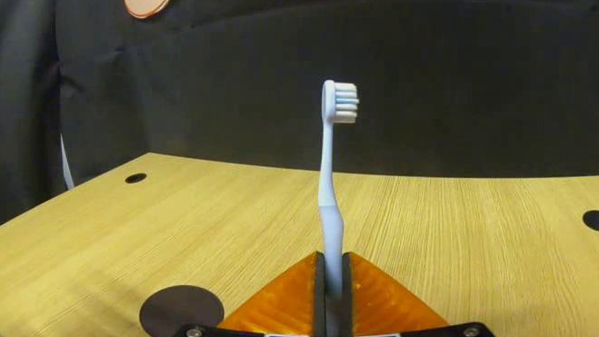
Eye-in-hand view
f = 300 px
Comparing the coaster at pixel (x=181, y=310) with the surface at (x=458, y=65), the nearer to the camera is the coaster at pixel (x=181, y=310).
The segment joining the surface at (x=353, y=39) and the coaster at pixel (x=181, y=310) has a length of 41.2 centimetres.
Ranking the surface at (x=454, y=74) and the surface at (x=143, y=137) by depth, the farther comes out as the surface at (x=143, y=137).
